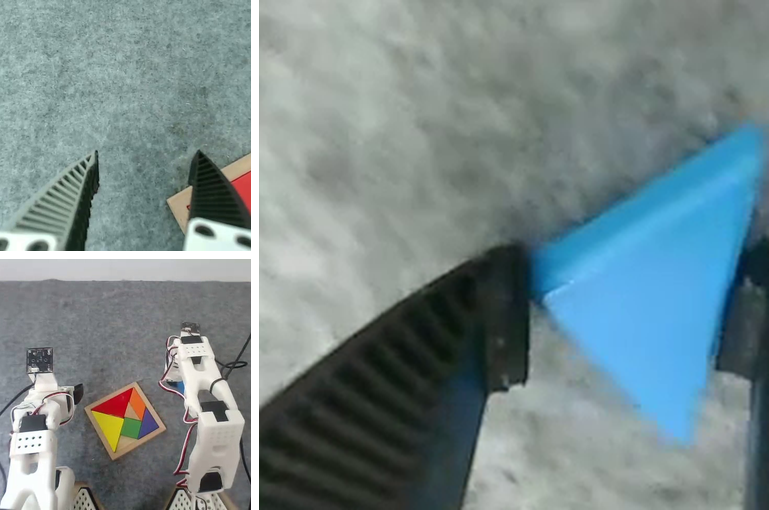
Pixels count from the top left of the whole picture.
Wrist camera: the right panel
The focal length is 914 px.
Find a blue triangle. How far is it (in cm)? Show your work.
Position in the image: (658, 252)
Endpoints: (554, 241), (729, 288)
Apparent size = sqrt((729 - 554)^2 + (288 - 241)^2) = 181 px
Real size: about 2.2 cm
Distance = focal length * real size / apparent size = 914 * 2.2 / 181 = 11.1 cm
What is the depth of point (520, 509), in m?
0.139
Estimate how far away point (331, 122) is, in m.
0.110
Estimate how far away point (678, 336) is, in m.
0.112
